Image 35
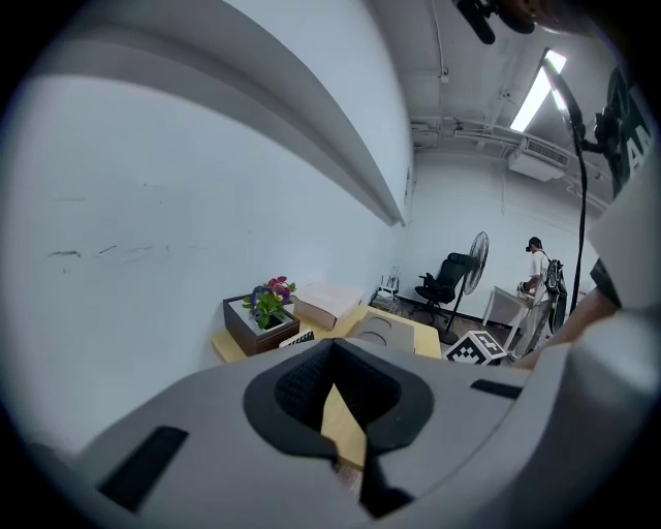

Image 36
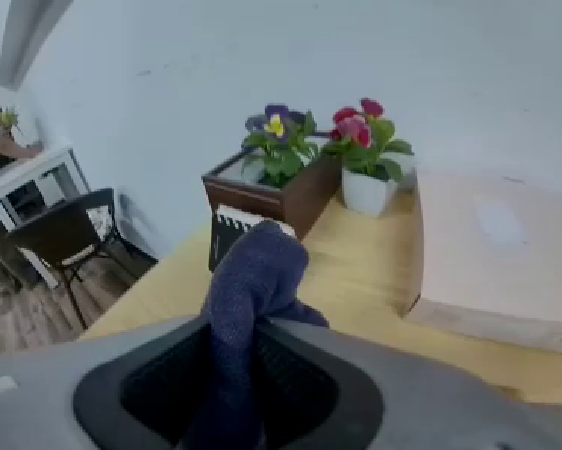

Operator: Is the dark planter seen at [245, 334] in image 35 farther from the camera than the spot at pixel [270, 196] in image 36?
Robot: yep
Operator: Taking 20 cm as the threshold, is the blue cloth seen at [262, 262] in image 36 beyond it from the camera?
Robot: nope
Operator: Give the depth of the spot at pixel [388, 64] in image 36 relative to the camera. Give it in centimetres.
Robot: approx. 27.7 cm
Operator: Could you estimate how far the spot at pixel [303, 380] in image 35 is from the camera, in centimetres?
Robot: approx. 7.4 cm
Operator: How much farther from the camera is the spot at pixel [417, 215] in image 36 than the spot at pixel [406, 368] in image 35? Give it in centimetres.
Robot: 21.4 cm
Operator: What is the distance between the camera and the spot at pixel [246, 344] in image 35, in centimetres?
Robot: approx. 31.7 cm
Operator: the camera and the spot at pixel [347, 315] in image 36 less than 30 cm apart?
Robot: yep
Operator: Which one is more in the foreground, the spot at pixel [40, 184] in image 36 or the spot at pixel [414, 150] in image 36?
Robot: the spot at pixel [414, 150] in image 36
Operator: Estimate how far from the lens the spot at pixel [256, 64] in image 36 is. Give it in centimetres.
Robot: approx. 35.1 cm
